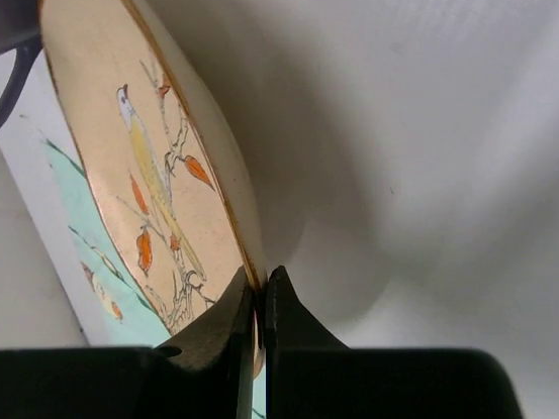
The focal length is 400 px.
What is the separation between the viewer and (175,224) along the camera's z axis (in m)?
0.201

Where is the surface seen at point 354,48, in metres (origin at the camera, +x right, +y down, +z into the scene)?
(0.024, -0.051, 0.129)

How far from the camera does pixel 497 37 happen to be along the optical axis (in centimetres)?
10.3

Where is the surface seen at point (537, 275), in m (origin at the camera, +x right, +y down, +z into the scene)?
(0.082, 0.021, 0.126)

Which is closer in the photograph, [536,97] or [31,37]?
[536,97]

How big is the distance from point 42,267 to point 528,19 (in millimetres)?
791

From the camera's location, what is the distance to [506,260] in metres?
0.130

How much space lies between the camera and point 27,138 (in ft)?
1.256

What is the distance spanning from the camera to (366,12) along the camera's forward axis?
12.0 cm

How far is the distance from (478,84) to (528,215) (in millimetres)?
42

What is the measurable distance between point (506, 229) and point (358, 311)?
0.086 metres

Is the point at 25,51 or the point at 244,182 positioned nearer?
the point at 244,182

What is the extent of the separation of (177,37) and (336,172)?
0.093m

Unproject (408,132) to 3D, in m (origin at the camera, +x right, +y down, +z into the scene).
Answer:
(0.042, -0.025, 0.131)

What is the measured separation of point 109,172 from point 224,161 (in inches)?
5.18

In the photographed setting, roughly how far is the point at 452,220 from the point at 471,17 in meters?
0.063

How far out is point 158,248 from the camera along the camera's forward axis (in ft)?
0.743

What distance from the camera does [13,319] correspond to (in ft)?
2.348

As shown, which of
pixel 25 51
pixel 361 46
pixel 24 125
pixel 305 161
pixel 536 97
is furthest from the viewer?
pixel 24 125

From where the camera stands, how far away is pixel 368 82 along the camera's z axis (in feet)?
0.430

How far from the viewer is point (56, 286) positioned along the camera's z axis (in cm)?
75.9

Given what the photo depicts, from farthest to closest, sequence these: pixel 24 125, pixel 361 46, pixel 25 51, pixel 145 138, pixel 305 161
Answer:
pixel 24 125, pixel 25 51, pixel 145 138, pixel 305 161, pixel 361 46
